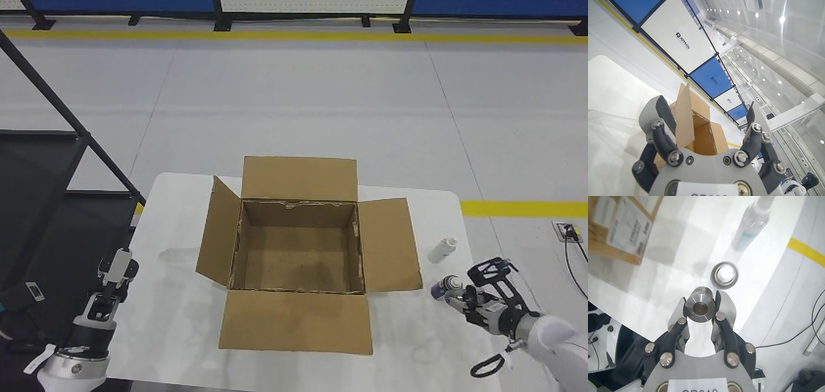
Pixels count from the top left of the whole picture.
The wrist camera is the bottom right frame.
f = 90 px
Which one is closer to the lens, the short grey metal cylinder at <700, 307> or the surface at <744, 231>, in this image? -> short grey metal cylinder at <700, 307>
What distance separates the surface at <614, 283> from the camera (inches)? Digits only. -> 10.7
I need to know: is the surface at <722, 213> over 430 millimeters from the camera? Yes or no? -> No.
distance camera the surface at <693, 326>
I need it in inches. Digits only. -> 9.9
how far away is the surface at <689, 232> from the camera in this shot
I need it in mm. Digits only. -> 225
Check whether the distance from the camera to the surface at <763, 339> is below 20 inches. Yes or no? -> No.
